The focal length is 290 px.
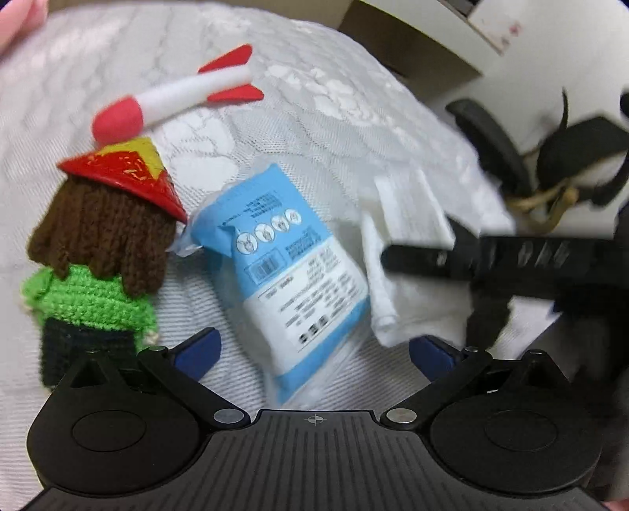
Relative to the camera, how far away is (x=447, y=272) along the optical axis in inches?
5.14

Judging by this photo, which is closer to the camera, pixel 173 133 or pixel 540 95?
pixel 173 133

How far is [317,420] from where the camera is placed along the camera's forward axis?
0.062 meters

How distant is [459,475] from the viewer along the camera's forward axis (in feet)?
0.132

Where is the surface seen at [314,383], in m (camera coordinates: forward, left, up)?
(0.140, 0.000, -0.062)

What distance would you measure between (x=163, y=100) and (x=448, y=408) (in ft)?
0.784

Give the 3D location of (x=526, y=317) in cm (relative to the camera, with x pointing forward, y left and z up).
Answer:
(26.5, -23.8, -6.3)

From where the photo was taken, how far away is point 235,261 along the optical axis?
0.394ft

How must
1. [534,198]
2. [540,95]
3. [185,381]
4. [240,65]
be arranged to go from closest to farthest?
[185,381] < [240,65] < [534,198] < [540,95]

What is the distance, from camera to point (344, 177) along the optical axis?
0.246 metres

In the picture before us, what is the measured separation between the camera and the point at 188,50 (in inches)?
10.69

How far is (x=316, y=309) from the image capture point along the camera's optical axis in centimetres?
12.9

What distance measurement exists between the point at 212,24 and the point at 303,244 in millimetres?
457

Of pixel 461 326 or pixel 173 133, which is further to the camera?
pixel 173 133

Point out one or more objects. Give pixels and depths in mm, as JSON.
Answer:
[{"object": "blue wipe pack", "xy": [291, 267], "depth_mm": 128}]

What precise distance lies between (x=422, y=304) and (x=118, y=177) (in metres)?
0.152

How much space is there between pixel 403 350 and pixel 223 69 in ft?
0.877

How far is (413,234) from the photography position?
0.156m
